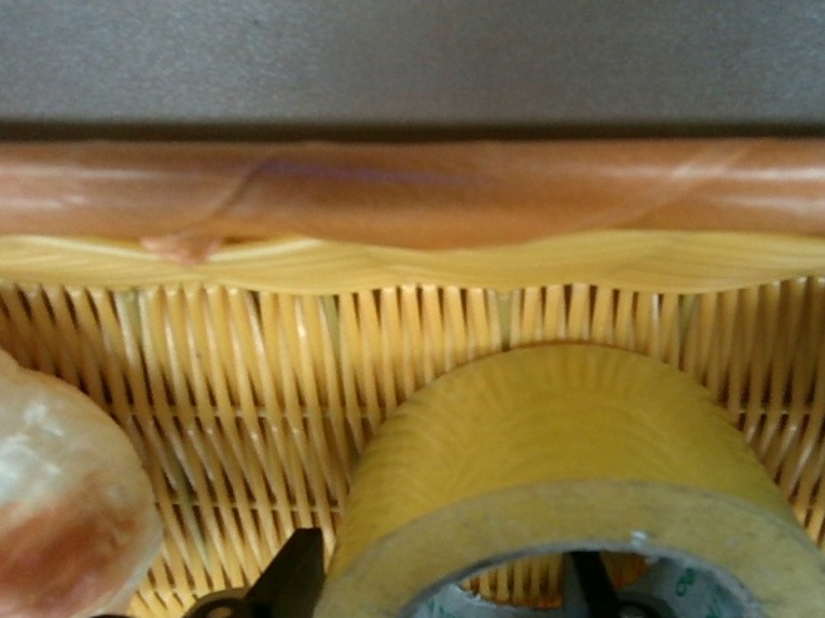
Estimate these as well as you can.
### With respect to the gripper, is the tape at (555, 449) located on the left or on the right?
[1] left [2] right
2

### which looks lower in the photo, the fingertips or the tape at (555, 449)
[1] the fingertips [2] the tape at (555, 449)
1

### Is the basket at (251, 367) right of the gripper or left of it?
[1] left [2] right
1

